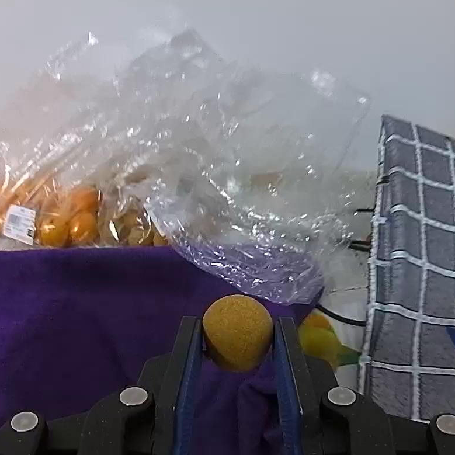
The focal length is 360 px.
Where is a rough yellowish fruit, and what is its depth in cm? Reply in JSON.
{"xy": [238, 333], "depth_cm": 11.4}
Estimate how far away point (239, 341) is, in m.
0.113
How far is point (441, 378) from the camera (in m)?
0.210
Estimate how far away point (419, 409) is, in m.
0.195
